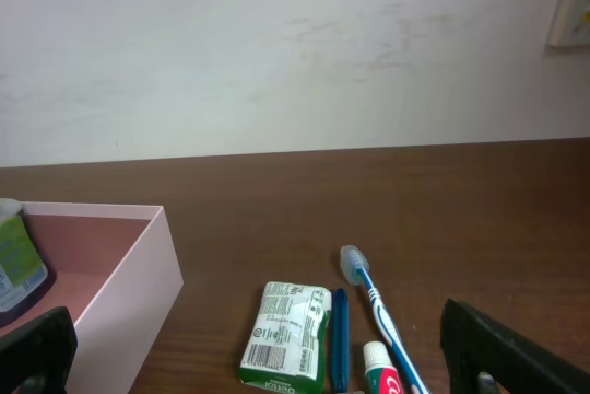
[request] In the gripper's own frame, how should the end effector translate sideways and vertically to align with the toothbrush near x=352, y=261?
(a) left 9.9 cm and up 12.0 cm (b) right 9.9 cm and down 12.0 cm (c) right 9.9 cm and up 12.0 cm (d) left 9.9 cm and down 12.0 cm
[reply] b
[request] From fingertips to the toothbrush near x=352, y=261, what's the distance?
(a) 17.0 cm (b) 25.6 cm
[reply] b
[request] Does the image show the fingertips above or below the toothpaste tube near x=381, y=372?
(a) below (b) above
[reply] b
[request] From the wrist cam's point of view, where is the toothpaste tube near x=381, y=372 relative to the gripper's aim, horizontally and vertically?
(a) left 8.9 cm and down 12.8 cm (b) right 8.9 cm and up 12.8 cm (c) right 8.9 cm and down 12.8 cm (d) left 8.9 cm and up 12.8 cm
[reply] c
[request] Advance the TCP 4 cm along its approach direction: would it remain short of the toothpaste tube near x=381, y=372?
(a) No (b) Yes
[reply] b
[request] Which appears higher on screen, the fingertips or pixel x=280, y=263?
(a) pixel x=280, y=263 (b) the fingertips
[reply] a
